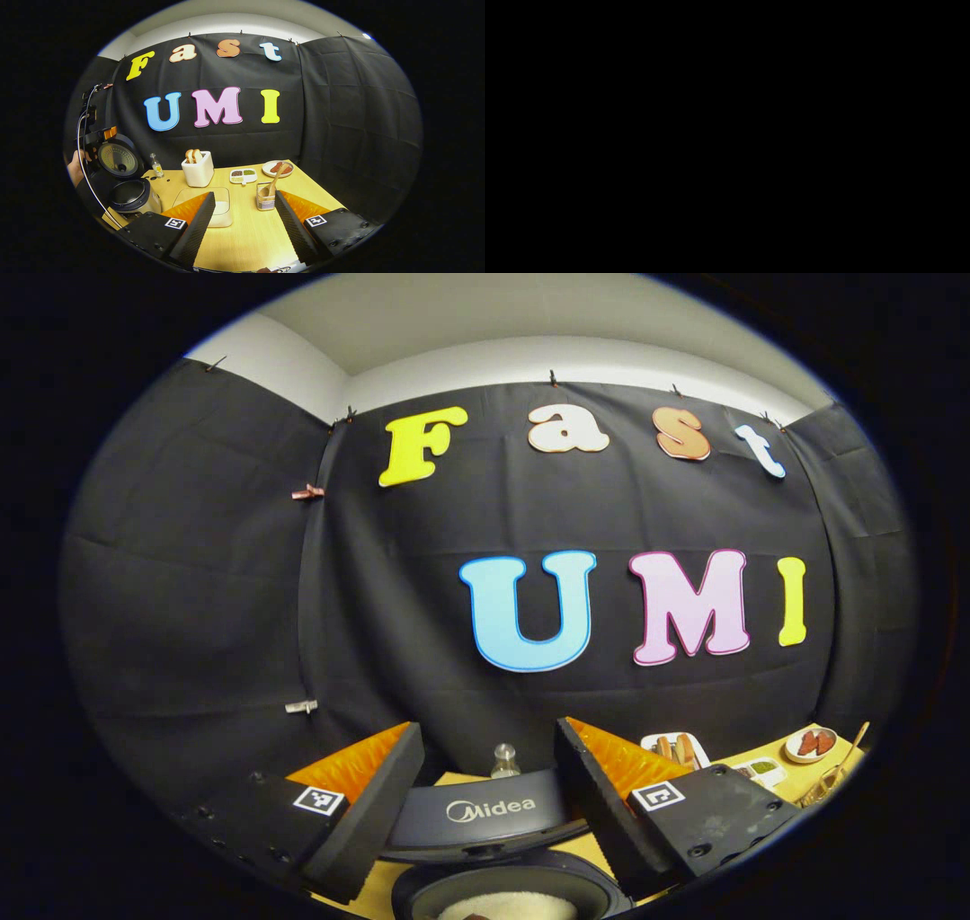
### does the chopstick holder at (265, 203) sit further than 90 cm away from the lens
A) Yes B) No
B

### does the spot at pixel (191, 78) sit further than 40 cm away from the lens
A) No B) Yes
B

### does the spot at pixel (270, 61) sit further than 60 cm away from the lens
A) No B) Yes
B

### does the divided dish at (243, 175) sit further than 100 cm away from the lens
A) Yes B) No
B

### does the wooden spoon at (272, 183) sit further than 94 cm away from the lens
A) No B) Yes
A

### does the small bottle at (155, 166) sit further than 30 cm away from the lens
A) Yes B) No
A

